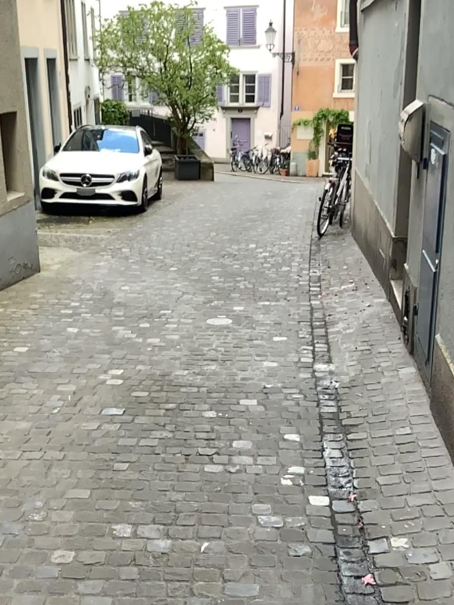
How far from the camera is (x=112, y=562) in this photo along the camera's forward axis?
2.93 meters

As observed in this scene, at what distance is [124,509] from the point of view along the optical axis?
131 inches

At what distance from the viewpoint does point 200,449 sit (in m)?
3.90

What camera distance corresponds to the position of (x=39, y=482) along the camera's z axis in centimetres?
355

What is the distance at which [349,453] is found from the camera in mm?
3853

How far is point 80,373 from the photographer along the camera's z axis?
491 cm

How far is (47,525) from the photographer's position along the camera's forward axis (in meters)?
3.18

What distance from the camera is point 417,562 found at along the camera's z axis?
291 cm

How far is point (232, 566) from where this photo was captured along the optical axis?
9.58 ft
